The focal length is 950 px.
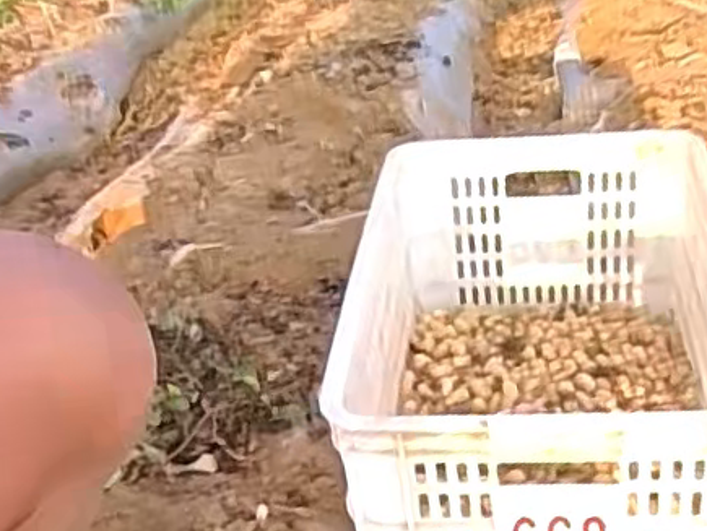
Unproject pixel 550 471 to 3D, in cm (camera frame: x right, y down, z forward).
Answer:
(15.0, 15.7, 71.0)

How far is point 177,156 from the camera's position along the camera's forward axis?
1834 mm

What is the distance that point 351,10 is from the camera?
107.16 inches

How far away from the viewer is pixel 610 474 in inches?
27.69

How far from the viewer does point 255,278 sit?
1.370m

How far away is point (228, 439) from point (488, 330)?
1.150 feet

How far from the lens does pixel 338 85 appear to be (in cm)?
207.1

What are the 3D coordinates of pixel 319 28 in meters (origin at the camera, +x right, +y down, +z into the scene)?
(-0.089, -0.634, 2.612)

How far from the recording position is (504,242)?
1203mm

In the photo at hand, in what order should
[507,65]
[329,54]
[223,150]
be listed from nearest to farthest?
[223,150], [329,54], [507,65]

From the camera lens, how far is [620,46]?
2401mm

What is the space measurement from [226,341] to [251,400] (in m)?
0.140

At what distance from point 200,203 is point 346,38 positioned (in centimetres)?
100.5

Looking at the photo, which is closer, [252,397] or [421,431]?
[421,431]

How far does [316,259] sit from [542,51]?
5.092 feet

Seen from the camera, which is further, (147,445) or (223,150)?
(223,150)

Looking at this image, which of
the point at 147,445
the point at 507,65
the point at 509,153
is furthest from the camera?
the point at 507,65

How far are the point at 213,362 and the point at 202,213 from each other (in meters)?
0.564

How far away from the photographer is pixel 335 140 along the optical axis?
184.9 centimetres

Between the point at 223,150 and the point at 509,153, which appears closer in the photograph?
the point at 509,153

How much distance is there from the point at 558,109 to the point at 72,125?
3.684ft

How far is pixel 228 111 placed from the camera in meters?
1.970

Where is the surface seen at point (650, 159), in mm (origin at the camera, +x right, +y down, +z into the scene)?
(355, -127, 1120)
